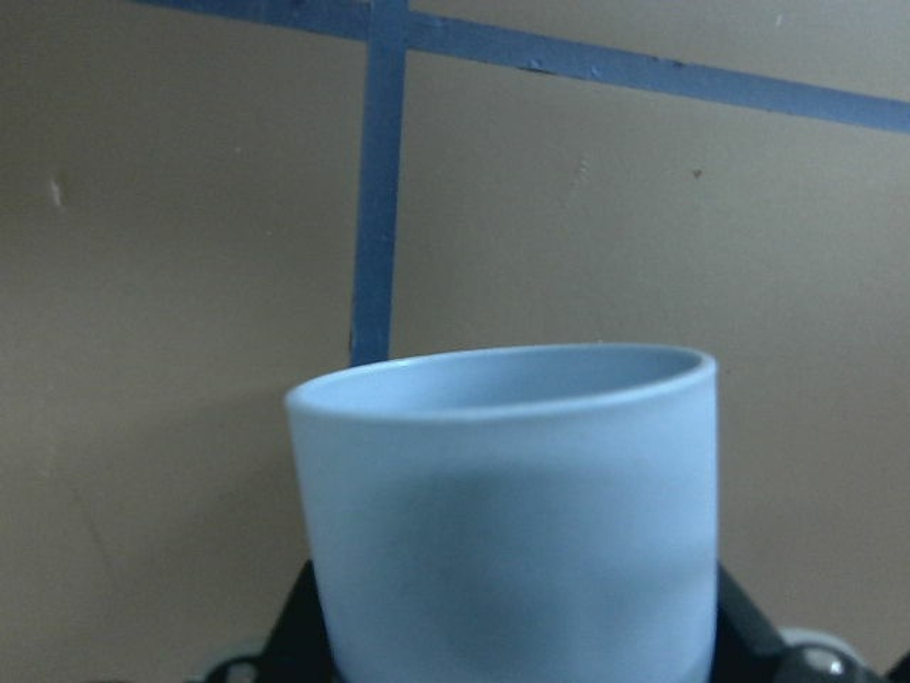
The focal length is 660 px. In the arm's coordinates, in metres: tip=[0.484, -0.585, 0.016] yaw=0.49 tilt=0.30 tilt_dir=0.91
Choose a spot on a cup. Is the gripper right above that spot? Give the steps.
Cup: pixel (509, 504)
Where the gripper would land: (507, 581)
Error right in the picture ≈ -0.017 m
Error up in the picture ≈ 0.030 m
Picture right, in the arm's axes = (cos(yaw), sin(yaw)) = (cos(0.49), sin(0.49)) = (0.882, 0.471)
Picture up, in the arm's axes = (-sin(yaw), cos(yaw)) = (-0.471, 0.882)
Move = error right · picture right + error up · picture up = -0.017 · (0.882, 0.471) + 0.030 · (-0.471, 0.882) = (-0.029, 0.018) m
Goal = tip + move = (0.484, -0.585) + (-0.029, 0.018) = (0.455, -0.567) m
Length of the move = √((-0.029)² + 0.018²) = 0.034 m
Lined up (within 0.02 m)? 0.034 ≥ 0.02, so no
